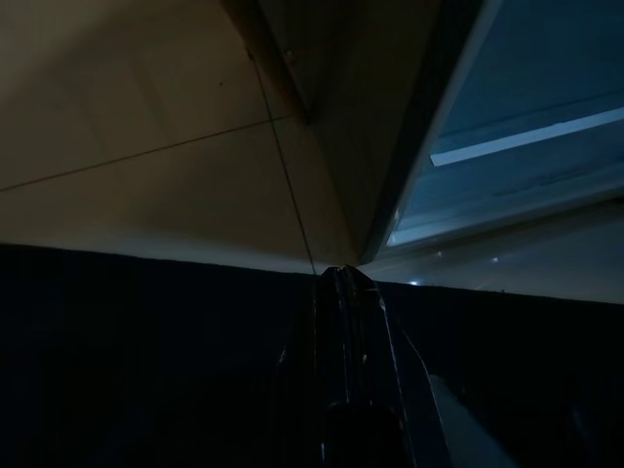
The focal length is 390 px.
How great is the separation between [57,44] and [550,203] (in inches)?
38.16

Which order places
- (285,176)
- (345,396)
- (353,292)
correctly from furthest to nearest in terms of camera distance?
(285,176) > (353,292) > (345,396)

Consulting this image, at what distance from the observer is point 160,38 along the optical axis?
2.607 feet

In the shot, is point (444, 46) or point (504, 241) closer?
point (444, 46)

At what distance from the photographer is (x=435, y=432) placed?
0.204 ft

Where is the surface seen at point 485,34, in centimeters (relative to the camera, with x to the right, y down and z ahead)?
(8.4, -9.6, 18.7)

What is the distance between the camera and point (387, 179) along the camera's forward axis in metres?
0.336

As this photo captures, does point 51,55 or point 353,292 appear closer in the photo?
point 353,292

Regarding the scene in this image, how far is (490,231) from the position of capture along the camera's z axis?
0.609m

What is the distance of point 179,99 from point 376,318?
772 mm

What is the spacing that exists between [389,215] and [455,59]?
220 mm

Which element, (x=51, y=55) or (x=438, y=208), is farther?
(x=51, y=55)

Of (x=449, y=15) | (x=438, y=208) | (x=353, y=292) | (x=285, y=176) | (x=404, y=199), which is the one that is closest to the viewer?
(x=353, y=292)

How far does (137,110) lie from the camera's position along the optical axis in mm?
752

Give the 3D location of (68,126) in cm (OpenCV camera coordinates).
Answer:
(-47.2, -21.0, 75.5)

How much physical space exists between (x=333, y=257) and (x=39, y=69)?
0.720m

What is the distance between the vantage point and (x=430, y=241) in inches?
22.39

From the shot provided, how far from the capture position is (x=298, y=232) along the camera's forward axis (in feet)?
2.098

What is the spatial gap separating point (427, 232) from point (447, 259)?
0.301 ft

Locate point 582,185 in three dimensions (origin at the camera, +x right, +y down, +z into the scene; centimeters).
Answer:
(37.5, -6.7, 53.5)

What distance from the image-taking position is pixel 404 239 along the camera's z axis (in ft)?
1.754

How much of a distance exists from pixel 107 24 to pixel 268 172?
1.644 feet

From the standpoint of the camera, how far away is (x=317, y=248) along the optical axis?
62.7 cm
